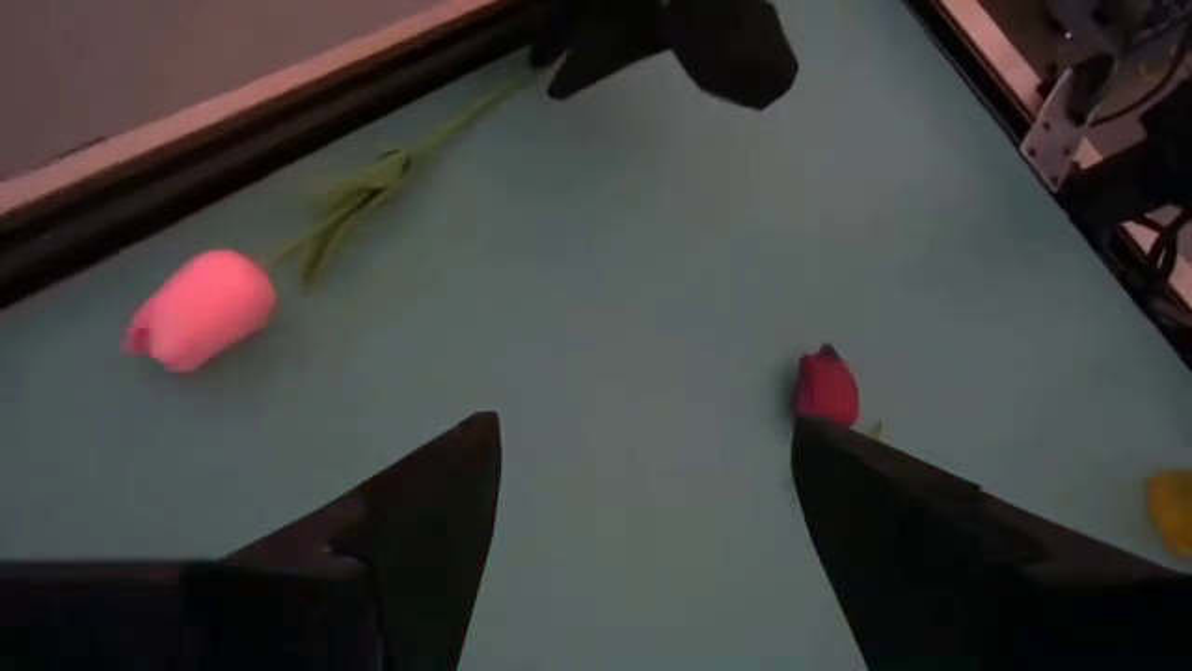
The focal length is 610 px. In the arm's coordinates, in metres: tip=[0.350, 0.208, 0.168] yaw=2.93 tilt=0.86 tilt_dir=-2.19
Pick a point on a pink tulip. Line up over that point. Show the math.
Pink tulip: pixel (213, 304)
Going straight down, the gripper lands at: (457, 538)
Offset right in the image ≈ -0.102 m
Offset up in the image ≈ 0.073 m
Image right, in the arm's axes = (cos(yaw), sin(yaw)) = (cos(2.93), sin(2.93)) = (-0.978, 0.210)
Image up, in the arm's axes = (-sin(yaw), cos(yaw)) = (-0.210, -0.978)
Move = offset right × image right + offset up × image up = -0.102 × (-0.978, 0.210) + 0.073 × (-0.210, -0.978) = (0.084, -0.093) m
Goal = tip + move = (0.350, 0.208) + (0.084, -0.093) = (0.434, 0.115) m
Length of the move = √(0.084² + (-0.093)²) = 0.125 m
Already lined up (within 0.02 m)? 0.125 ≥ 0.02, so no
